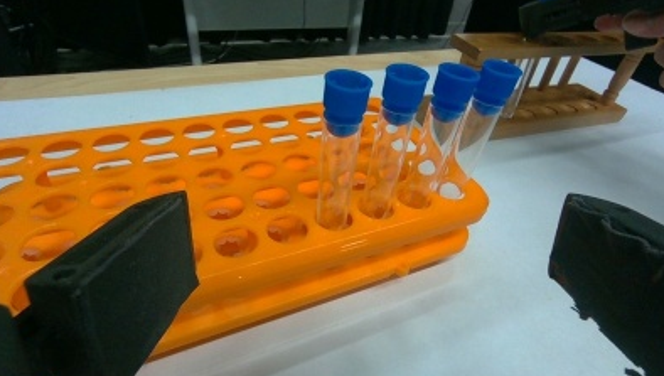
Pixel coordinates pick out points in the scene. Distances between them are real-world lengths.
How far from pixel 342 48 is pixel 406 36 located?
0.56m

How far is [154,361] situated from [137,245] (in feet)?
0.39

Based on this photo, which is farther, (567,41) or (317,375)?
(567,41)

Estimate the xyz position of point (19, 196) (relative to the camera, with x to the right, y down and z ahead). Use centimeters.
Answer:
(-13.7, 0.4, 16.1)

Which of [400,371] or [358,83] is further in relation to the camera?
[400,371]

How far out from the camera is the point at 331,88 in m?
0.12

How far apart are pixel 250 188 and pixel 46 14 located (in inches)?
76.50

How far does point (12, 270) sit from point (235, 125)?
13.2 cm

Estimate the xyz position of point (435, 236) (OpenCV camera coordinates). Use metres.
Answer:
(0.056, 0.026, 0.195)

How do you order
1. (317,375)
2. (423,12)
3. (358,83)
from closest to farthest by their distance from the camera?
(358,83) → (317,375) → (423,12)

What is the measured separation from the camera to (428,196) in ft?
0.60

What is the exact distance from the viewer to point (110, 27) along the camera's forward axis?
4.827 feet

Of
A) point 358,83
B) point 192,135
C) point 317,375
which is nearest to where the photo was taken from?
point 358,83

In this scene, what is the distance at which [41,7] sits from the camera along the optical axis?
1.55 m

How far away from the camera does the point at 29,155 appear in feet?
0.60

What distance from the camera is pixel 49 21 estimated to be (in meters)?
1.57

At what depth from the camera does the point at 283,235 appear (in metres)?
0.17

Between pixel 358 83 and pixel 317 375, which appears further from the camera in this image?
pixel 317 375

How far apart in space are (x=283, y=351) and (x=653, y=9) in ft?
1.00

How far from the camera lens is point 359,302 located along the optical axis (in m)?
0.19

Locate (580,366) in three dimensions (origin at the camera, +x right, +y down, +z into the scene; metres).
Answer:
(0.123, 0.088, 0.176)

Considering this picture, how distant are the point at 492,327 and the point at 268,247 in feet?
0.41

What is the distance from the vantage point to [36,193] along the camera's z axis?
6.42 inches
